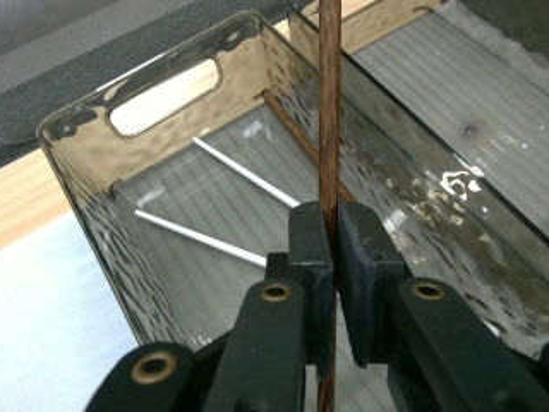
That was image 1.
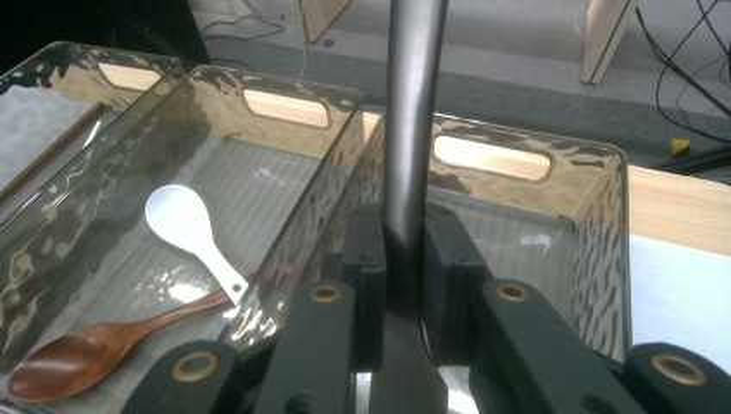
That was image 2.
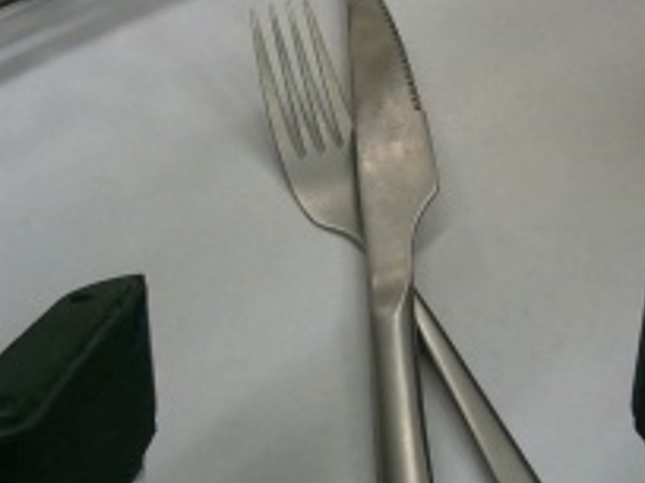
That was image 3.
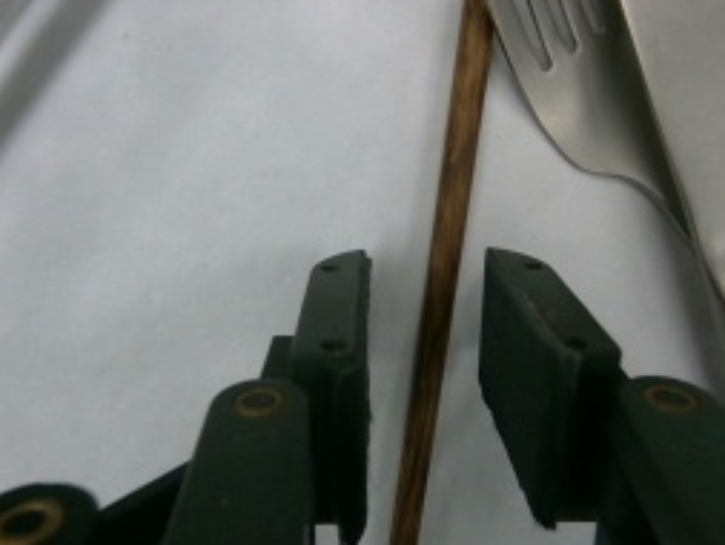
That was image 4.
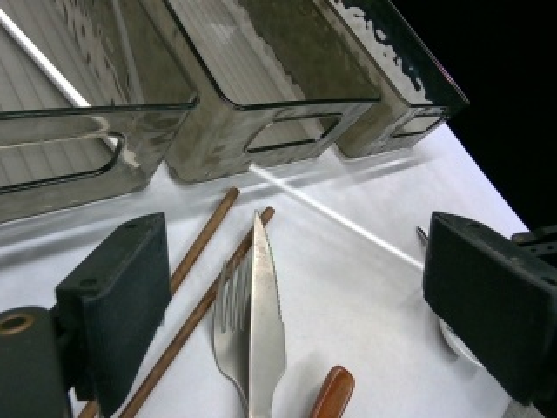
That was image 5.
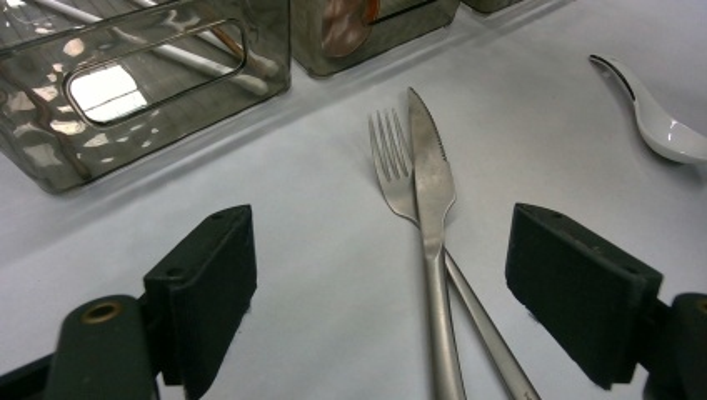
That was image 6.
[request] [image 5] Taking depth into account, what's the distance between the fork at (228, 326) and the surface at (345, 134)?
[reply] approximately 21.5 centimeters
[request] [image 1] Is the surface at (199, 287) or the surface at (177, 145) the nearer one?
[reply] the surface at (199, 287)
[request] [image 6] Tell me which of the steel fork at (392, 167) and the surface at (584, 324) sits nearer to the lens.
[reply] the surface at (584, 324)
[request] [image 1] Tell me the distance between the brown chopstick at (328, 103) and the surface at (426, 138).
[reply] approximately 12.0 centimeters
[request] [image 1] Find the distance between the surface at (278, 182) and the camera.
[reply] approximately 27.1 centimeters
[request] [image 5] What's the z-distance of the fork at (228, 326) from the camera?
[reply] approximately 20.4 centimeters
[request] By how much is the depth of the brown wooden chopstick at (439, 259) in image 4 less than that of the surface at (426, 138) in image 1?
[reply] 7.0 centimeters
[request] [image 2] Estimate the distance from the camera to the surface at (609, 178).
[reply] approximately 23.2 centimeters
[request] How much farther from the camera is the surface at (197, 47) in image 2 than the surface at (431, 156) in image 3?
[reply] 123.2 centimeters
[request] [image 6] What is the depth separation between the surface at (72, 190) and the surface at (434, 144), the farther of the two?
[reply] approximately 4.7 centimeters
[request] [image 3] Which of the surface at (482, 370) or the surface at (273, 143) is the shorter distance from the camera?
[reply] the surface at (482, 370)
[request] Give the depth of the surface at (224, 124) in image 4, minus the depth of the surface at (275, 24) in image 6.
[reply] -8.1 centimeters
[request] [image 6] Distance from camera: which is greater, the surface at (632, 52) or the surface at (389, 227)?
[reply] the surface at (632, 52)
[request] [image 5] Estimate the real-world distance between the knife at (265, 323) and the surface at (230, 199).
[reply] approximately 8.5 centimeters
